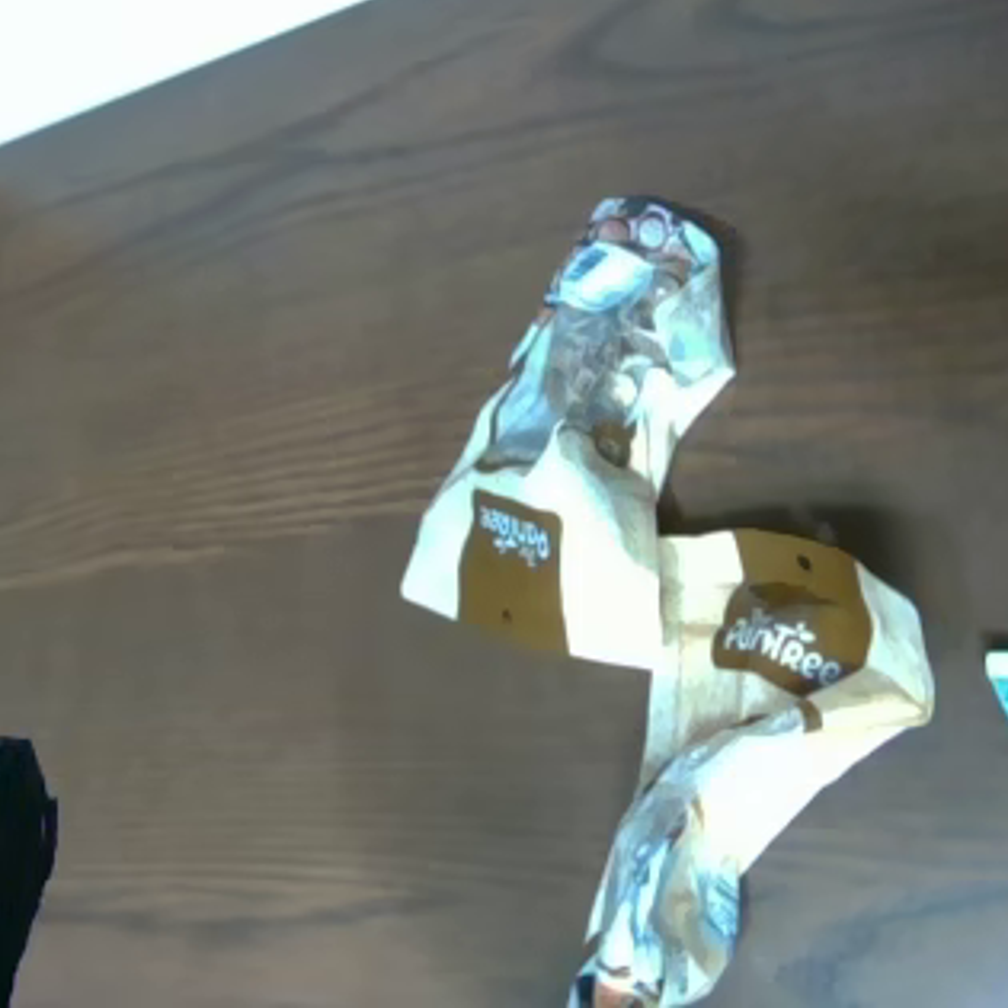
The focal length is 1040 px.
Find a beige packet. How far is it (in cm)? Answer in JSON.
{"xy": [536, 558], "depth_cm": 45.8}
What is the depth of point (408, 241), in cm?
59.6
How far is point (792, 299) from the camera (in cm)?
49.0
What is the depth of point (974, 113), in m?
0.48
